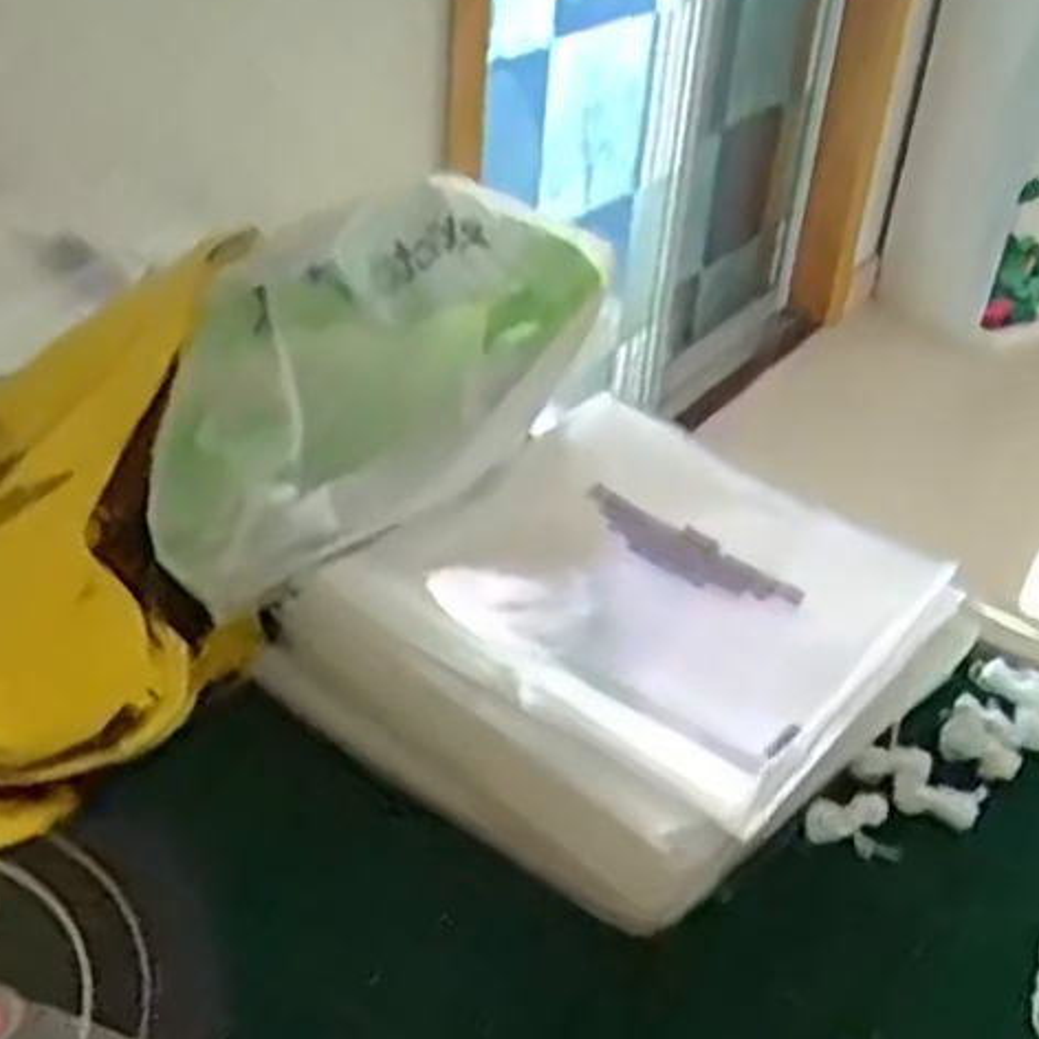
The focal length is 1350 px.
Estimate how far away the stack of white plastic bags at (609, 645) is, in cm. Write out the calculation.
Edge pixels: (330, 566), (762, 847)
Physical span: about 22.1 cm
Span in pixels = sqrt((762 - 330)^2 + (847 - 566)^2) = 515 px
Depth = focal length * physical span / span in pixels = 1350 * 22.1 / 515 = 57.9 cm
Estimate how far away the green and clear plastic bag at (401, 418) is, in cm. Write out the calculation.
Edge pixels: (148, 509), (610, 253)
Physical span: about 24.3 cm
Span in pixels = sqrt((610 - 148)^2 + (509 - 253)^2) = 528 px
Depth = focal length * physical span / span in pixels = 1350 * 24.3 / 528 = 62.1 cm
